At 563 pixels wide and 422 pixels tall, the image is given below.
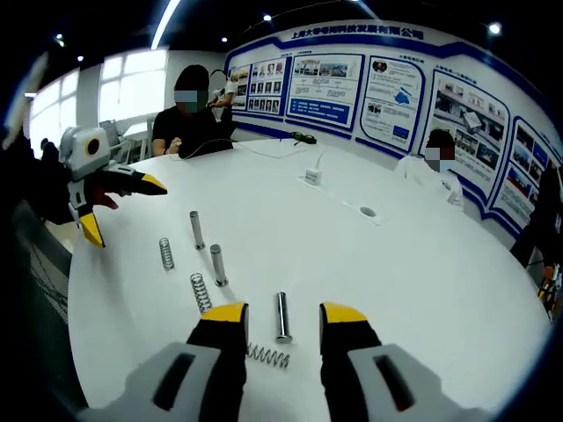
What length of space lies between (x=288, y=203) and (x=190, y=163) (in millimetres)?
381

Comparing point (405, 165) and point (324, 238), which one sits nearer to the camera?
point (324, 238)

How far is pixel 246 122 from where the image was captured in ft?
11.445

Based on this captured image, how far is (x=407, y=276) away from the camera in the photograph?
242 millimetres

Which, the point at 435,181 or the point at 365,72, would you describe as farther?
the point at 365,72

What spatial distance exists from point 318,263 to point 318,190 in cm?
24.9

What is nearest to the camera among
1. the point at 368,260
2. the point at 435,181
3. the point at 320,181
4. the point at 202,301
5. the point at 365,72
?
the point at 202,301

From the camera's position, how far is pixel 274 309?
186 millimetres

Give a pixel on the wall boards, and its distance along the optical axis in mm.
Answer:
[388,92], 1447 mm

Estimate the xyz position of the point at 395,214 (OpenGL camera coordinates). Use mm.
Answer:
(281, 5, -412)

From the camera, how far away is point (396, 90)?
54.03 inches

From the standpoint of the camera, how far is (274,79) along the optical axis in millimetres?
2547

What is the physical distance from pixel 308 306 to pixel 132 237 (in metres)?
0.291

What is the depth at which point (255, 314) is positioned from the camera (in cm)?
17.7

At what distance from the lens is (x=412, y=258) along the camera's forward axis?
0.280 meters

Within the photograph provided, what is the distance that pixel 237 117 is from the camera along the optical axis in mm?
3680

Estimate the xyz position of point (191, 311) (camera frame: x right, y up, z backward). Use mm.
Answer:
(-101, -103, -164)

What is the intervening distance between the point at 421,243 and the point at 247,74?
4152 millimetres
